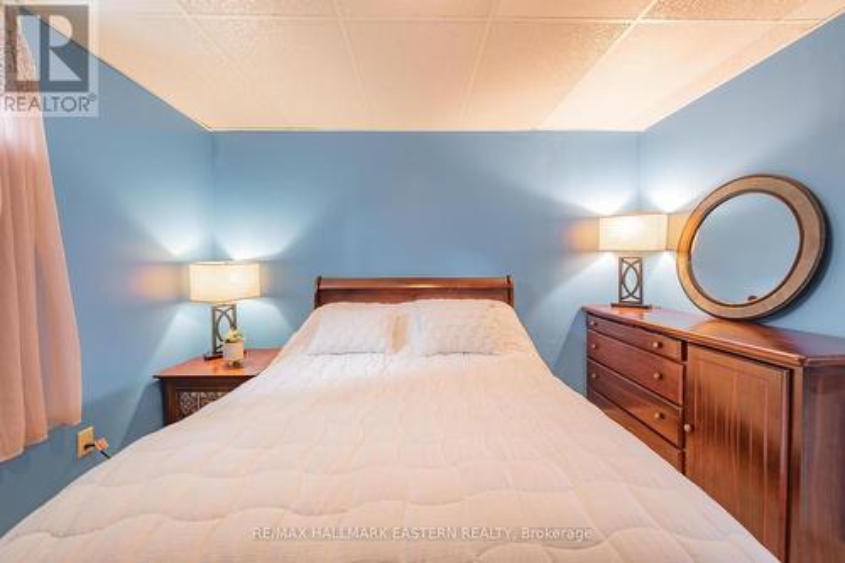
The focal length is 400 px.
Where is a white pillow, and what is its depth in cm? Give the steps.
Position in the image: (457, 327)
Opposite edges: (413, 323), (501, 330)
Apparent size = sqrt((501 - 413)**2 + (330 - 323)**2) = 88 px
True size ~ 56.4 cm
Distance from the camera = focal length * true size / apparent size = 400 * 56.4 / 88 = 256.4 cm
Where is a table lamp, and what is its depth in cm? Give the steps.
Position in the image: (223, 293)
Opposite edges: (212, 359), (228, 262)
Apparent size = sqrt((228 - 212)**2 + (359 - 262)**2) = 98 px
True size ~ 67.1 cm
Distance from the camera = focal length * true size / apparent size = 400 * 67.1 / 98 = 273.9 cm
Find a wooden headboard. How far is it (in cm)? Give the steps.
Position in the image: (411, 289)
Opposite edges: (315, 289), (512, 288)
Apparent size = sqrt((512 - 315)**2 + (289 - 288)**2) = 197 px
True size ~ 153.2 cm
Distance from the camera = focal length * true size / apparent size = 400 * 153.2 / 197 = 311.1 cm
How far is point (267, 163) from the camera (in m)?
3.076
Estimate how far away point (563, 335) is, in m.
3.137
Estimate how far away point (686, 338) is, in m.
2.135
